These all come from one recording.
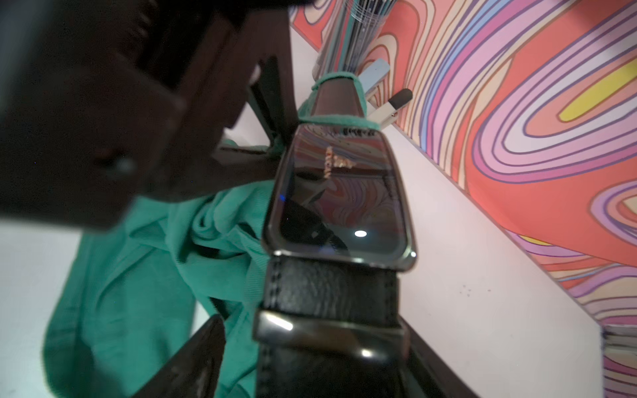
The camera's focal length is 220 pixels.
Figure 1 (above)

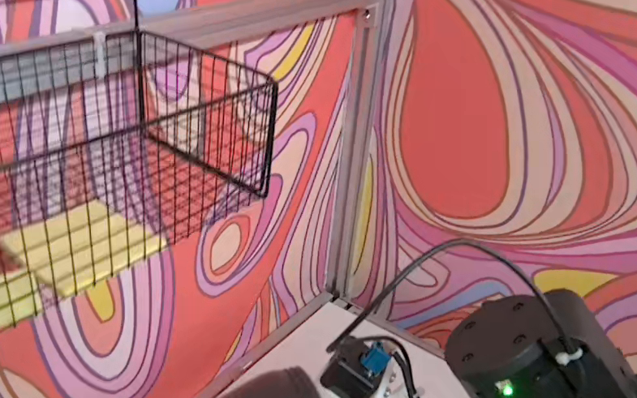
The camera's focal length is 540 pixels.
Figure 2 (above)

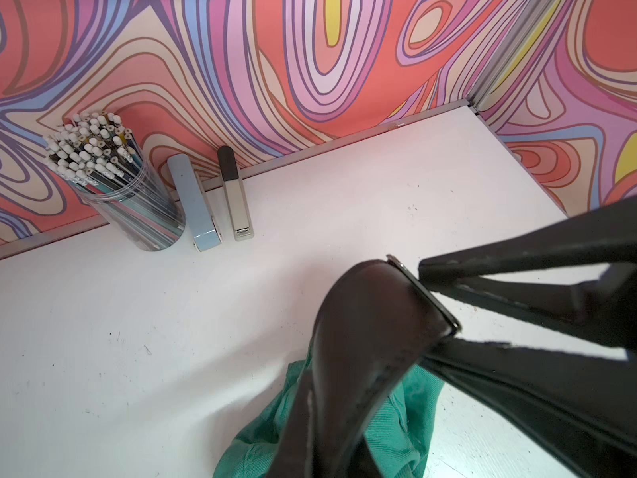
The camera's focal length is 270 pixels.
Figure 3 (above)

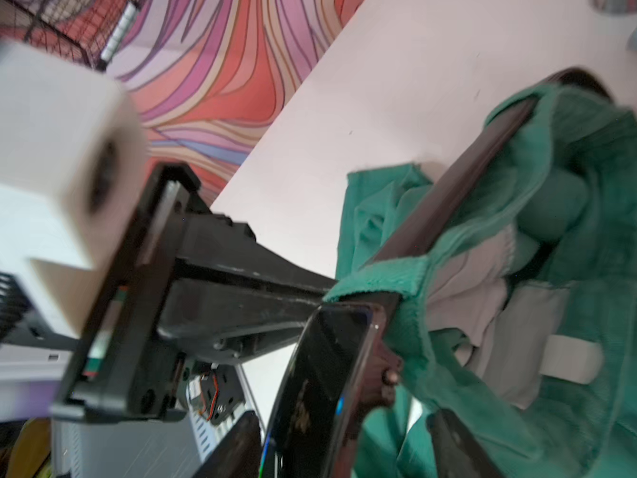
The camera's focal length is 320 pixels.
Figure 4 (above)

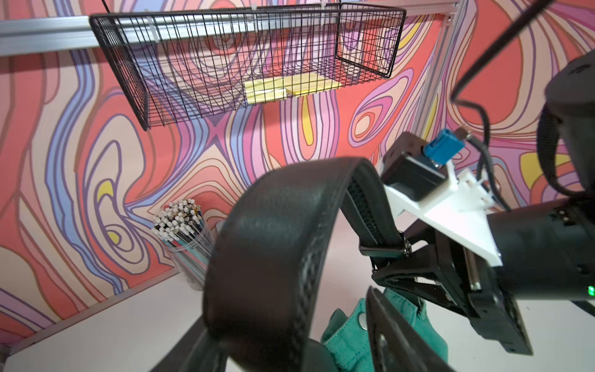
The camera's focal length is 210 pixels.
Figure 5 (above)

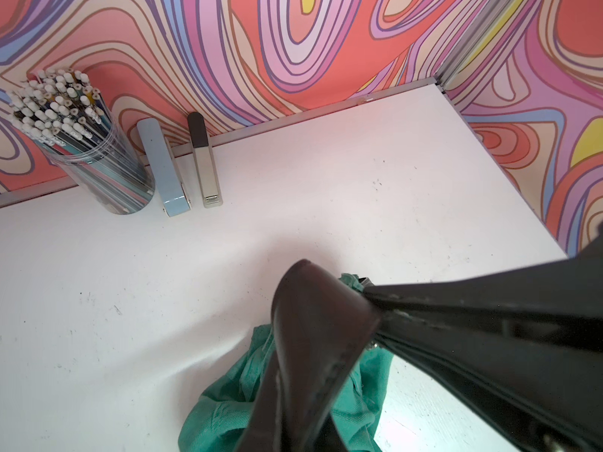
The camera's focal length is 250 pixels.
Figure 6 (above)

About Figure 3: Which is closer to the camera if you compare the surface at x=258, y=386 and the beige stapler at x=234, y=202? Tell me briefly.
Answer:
It's the surface at x=258, y=386.
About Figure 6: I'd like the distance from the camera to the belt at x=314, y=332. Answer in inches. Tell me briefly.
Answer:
About 3.1 in.
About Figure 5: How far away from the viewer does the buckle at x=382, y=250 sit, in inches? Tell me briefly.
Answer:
Close to 7.1 in.
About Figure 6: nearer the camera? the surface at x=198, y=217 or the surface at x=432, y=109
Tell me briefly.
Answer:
That would be the surface at x=198, y=217.
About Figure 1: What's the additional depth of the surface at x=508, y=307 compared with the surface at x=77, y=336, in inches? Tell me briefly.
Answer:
Just about 7.7 in.
